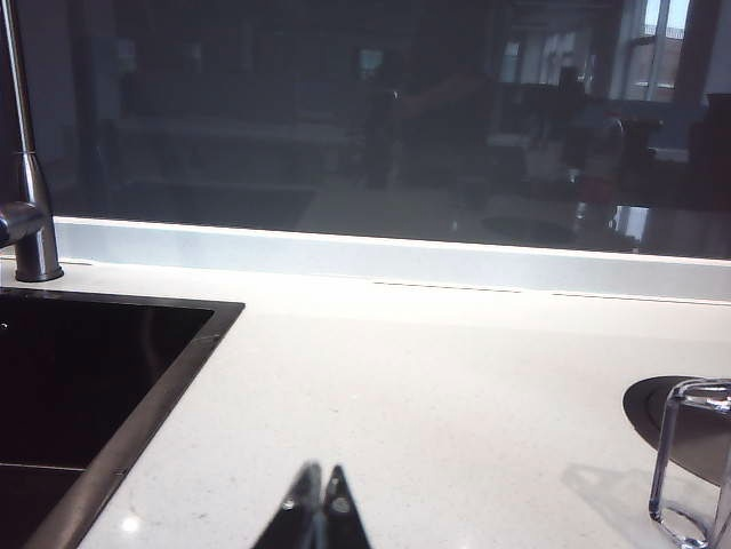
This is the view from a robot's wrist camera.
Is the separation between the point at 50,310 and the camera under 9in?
No

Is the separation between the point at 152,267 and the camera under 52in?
Yes

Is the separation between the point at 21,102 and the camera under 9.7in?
No

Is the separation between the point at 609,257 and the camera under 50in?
Yes

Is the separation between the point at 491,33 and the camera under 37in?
Yes

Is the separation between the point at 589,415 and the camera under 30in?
Yes

